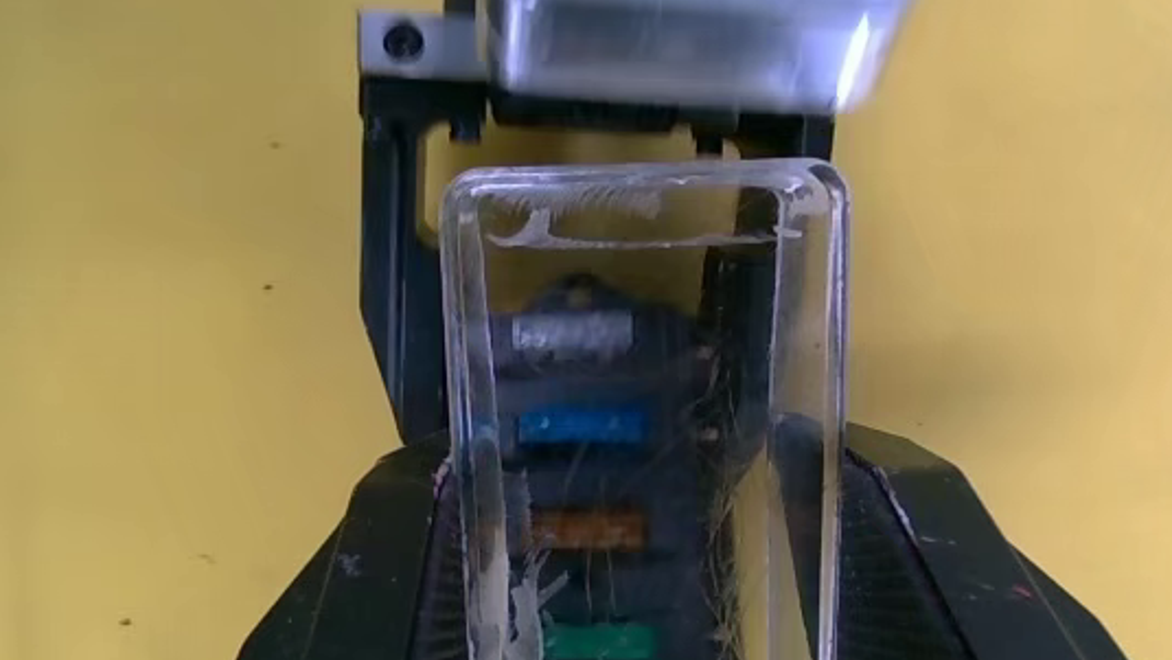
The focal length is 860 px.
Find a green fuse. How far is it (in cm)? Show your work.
Location: (564, 641)
Edge pixels: (544, 644), (653, 644)
Size in the image = 653 - 544 = 109 px
Real size ≈ 1.2 cm
Distance from the camera = focal length · real size / size in the image = 860 · 1.2 / 109 = 9.5 cm
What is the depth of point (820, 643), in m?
0.09
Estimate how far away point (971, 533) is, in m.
0.07
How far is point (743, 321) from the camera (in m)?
0.09
